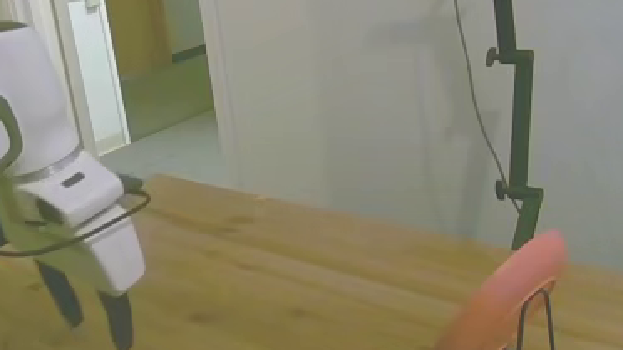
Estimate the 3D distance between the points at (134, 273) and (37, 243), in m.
0.13
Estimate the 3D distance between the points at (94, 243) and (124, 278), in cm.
4.5
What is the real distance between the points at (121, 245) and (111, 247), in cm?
1.0
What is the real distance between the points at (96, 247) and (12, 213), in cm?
9.4
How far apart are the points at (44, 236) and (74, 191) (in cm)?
9.9
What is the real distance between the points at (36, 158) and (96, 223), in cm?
7.8
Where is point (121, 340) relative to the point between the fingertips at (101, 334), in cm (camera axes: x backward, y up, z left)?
4.4, 0.9, -3.0
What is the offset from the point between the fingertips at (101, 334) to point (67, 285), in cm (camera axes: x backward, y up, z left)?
-1.0, 4.8, 3.8
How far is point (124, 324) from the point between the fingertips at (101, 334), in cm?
6.3
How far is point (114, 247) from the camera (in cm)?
56.8
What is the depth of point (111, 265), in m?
0.56
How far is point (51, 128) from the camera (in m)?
0.57
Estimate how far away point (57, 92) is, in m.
0.58
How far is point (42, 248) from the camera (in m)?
0.65
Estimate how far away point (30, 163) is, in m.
0.57
